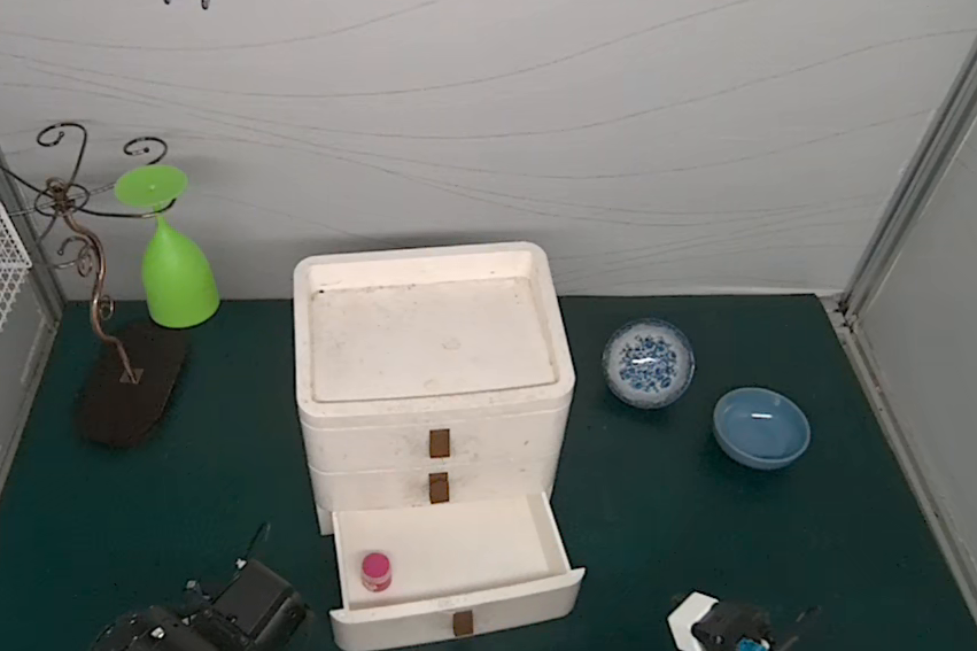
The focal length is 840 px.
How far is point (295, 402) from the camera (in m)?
0.807
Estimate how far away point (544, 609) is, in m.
0.876
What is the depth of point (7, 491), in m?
1.036
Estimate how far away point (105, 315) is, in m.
1.028
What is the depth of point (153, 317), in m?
0.976
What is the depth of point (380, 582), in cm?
92.3
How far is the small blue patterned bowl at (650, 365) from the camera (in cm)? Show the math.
Edge pixels: (617, 332), (682, 398)
Actual size ≈ 12.2 cm
Size in the image = √((682 - 617)² + (398 - 332)²) = 93 px
Depth = focal length × actual size / size in the image = 840 × 12.2 / 93 = 110.2 cm
